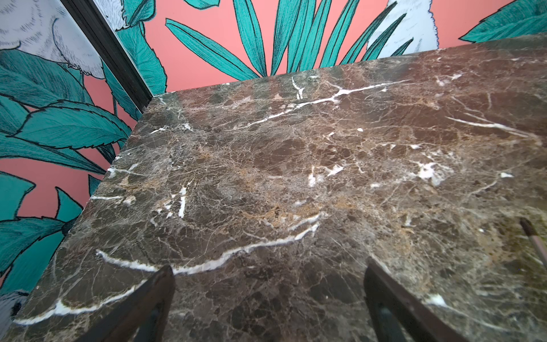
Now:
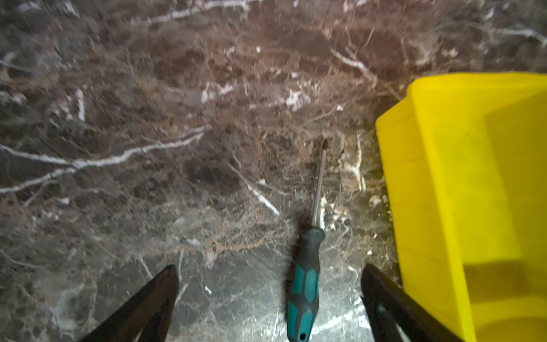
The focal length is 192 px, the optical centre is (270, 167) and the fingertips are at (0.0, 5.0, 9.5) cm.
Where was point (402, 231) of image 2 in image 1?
out of view
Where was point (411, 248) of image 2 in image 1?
out of view
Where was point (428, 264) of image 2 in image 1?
out of view
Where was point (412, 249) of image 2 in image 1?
out of view
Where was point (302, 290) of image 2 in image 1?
out of view
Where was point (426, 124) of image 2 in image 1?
out of view
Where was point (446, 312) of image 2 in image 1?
out of view
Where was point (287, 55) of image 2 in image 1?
[396, 129]
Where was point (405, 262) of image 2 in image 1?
out of view
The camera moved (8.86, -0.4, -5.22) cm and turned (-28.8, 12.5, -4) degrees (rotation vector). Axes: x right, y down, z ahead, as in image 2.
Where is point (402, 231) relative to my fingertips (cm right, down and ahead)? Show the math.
Same point in image 1: out of view, so can't triangulate
Estimated depth ≈ 21.3 cm
Right of the camera ≈ 14.8 cm
Down from the camera ≈ 6.7 cm
Offset = (right, down, depth) - fingertips = (14.8, 6.7, 21.3) - (0.0, 5.0, 9.5) = (14.8, 1.7, 11.8) cm
Between the fingers? no
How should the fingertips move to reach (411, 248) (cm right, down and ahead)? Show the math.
Same point in image 1: out of view, so can't triangulate
Estimated depth ≈ 20.2 cm
Right of the camera ≈ 14.9 cm
Down from the camera ≈ 8.0 cm
Offset = (right, down, depth) - fingertips = (14.9, 8.0, 20.2) - (0.0, 5.0, 9.5) = (14.9, 3.0, 10.7) cm
Between the fingers? no
